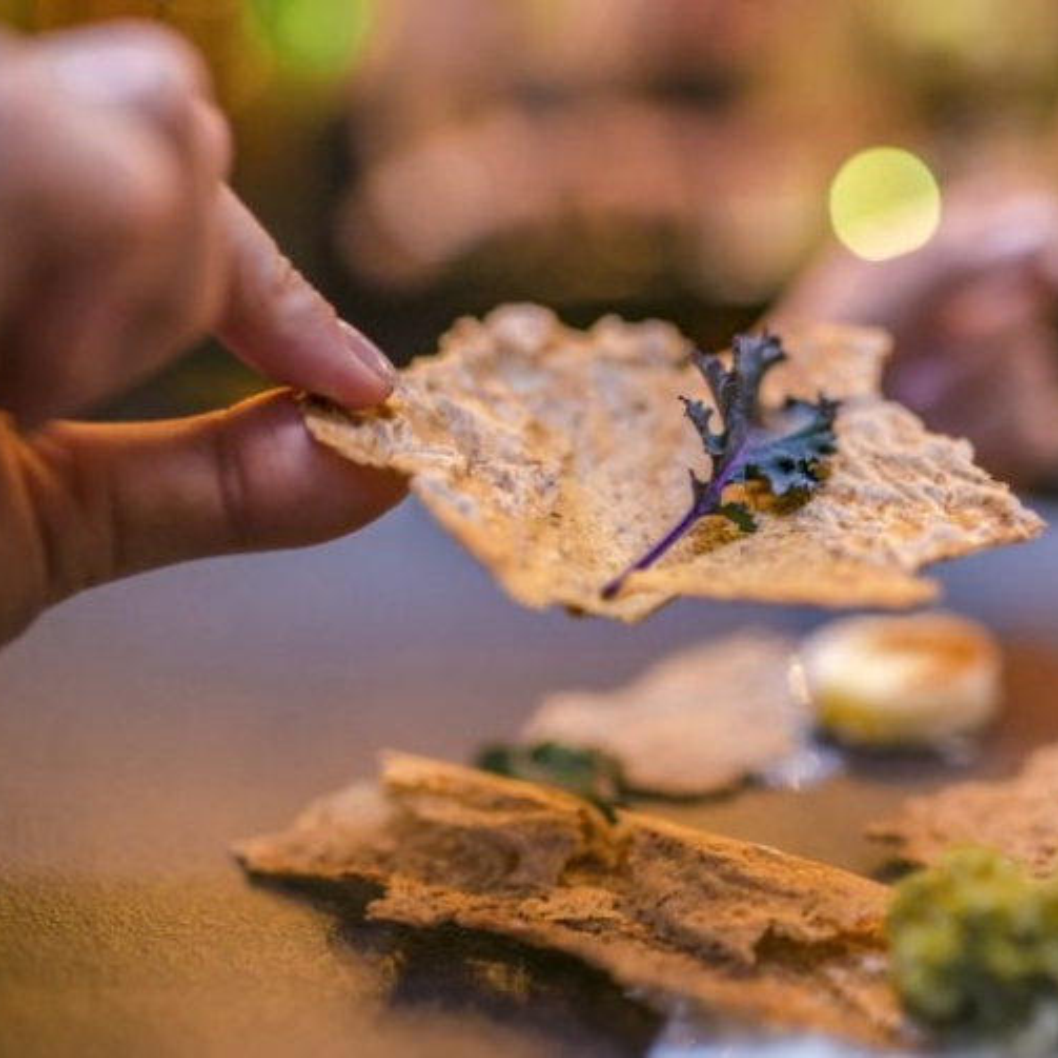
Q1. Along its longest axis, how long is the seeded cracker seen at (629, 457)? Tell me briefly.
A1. close to 12.0 cm

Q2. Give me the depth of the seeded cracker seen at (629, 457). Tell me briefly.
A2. 43.2 cm from the camera.

